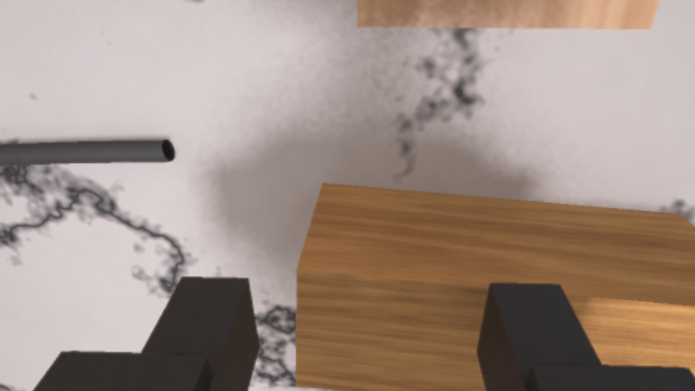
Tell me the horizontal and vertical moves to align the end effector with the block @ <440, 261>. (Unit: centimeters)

Right by 1.7 cm, then up by 0.2 cm.

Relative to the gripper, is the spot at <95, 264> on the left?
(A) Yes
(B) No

(A)

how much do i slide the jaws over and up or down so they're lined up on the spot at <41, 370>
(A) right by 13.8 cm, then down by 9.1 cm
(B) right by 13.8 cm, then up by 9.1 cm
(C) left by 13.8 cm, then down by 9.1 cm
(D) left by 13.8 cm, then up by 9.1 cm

(C)

